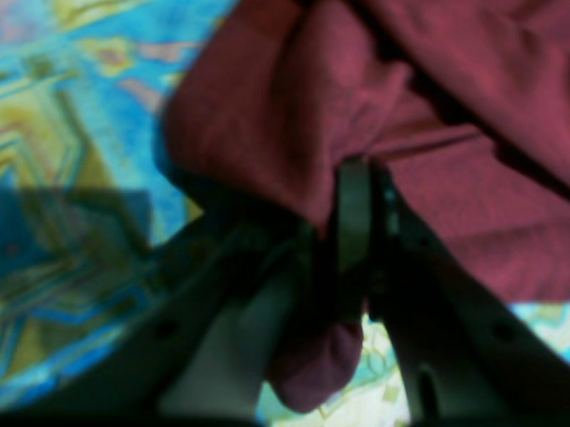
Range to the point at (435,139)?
13.5 cm or so.
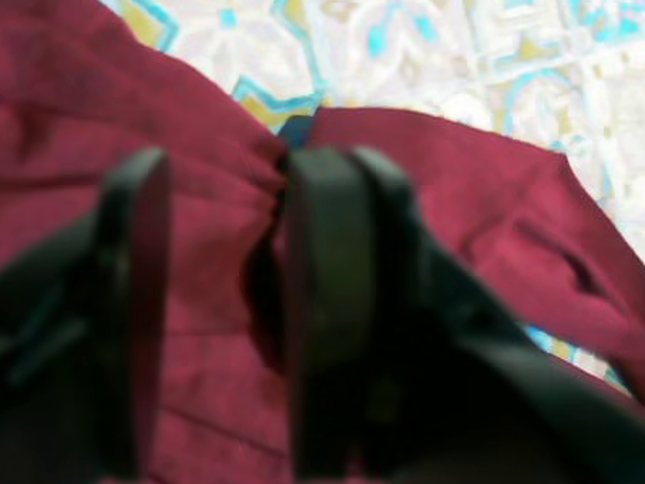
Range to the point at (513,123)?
37.5 cm or so.
